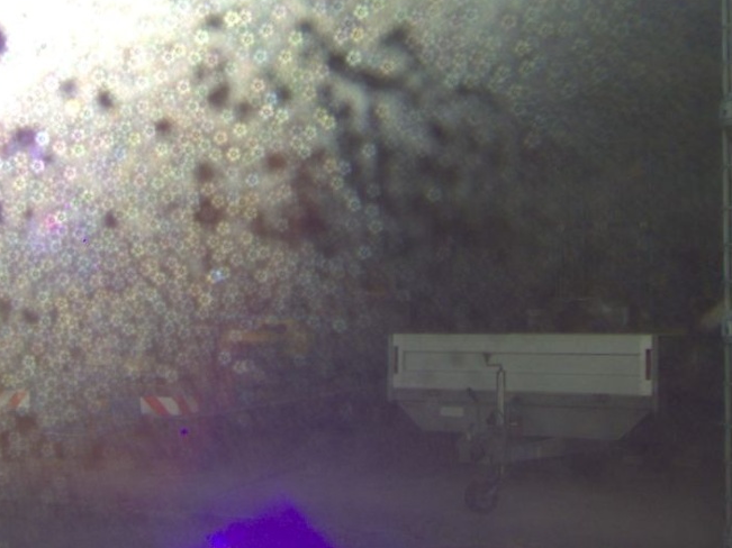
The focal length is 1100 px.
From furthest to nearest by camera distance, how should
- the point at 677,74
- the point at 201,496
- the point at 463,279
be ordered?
1. the point at 463,279
2. the point at 677,74
3. the point at 201,496

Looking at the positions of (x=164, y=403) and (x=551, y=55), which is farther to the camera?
(x=551, y=55)

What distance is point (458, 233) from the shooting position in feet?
67.9

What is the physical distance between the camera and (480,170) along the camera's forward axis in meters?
21.8

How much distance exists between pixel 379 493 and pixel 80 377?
2.73 m

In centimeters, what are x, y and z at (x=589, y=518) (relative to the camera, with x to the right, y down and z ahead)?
(142, 154, 770)

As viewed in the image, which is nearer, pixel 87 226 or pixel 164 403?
pixel 164 403

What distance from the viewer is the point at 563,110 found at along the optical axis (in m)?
18.4

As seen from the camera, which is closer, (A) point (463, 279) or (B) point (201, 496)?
(B) point (201, 496)

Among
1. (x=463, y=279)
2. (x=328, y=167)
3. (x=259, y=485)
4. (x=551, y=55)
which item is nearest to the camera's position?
(x=259, y=485)

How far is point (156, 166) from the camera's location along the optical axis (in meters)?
22.0

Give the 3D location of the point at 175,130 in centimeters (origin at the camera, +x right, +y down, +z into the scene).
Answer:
(-342, -251, 1987)

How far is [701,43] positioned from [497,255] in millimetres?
6675

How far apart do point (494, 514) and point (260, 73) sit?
10.3 m

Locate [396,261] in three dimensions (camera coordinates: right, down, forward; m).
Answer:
(0.42, -0.20, 17.97)

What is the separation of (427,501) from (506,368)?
1.11 metres

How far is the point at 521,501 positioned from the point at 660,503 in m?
0.94

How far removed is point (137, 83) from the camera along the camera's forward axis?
16.9 meters

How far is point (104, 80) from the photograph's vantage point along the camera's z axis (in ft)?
55.3

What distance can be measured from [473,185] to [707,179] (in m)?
3.90

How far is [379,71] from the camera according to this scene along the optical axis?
16.4 meters

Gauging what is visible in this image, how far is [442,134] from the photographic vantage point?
20.4 meters

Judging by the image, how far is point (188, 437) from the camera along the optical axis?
9286mm
